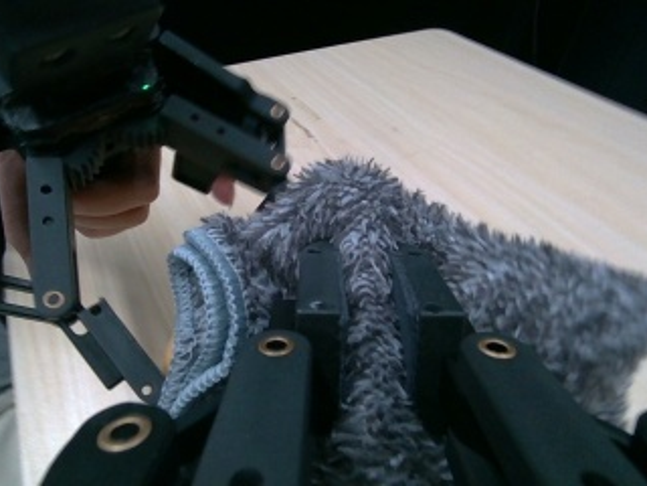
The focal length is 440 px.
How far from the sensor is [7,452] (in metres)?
0.283

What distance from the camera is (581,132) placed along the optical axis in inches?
17.43

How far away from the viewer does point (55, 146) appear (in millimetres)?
141

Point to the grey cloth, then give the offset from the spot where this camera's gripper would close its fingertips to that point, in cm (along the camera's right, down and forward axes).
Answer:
[496,274], offset (3.0, 0.0, -1.7)

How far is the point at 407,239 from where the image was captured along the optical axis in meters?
0.112

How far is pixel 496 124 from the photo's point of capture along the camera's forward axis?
1.484 feet

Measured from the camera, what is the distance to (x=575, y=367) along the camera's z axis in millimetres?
92

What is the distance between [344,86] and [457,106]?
0.426 ft

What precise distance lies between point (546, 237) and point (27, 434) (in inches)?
13.40

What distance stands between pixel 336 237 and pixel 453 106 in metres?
0.419

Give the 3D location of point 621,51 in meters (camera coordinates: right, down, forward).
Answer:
(0.935, -0.600, 1.381)

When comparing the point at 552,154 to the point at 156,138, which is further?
the point at 552,154

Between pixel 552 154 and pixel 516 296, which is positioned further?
pixel 552 154

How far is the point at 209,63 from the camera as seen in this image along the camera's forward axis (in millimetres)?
163

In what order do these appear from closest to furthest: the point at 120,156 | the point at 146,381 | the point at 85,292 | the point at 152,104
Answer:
1. the point at 146,381
2. the point at 152,104
3. the point at 120,156
4. the point at 85,292

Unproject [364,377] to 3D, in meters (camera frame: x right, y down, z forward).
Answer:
(0.008, 0.025, 0.082)

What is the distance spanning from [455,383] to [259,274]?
0.048 meters

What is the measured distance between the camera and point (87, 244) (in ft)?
0.995
